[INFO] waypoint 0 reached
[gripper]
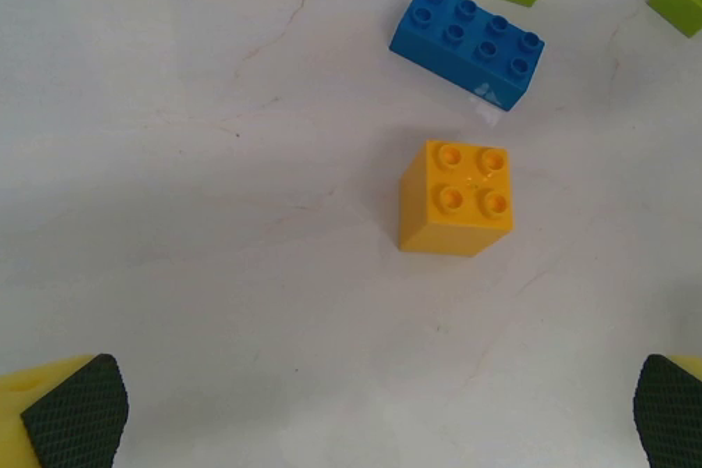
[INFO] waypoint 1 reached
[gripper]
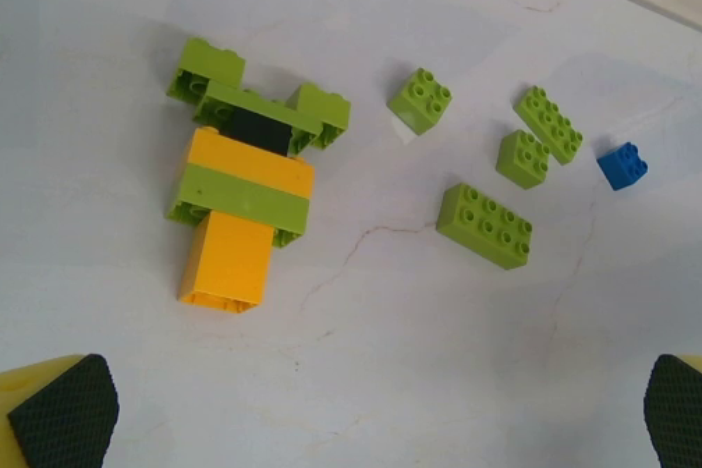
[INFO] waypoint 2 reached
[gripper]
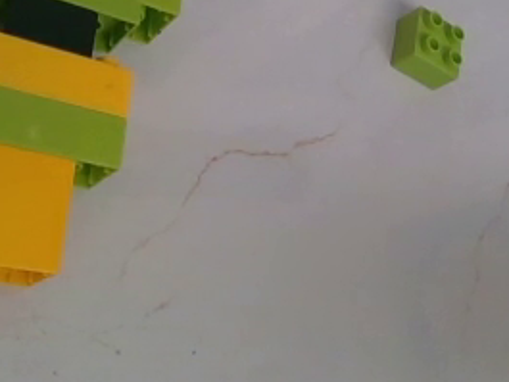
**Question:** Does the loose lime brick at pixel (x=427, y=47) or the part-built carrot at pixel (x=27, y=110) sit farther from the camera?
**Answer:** loose lime brick

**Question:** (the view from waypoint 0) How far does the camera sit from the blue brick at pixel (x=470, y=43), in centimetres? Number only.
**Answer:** 24.3

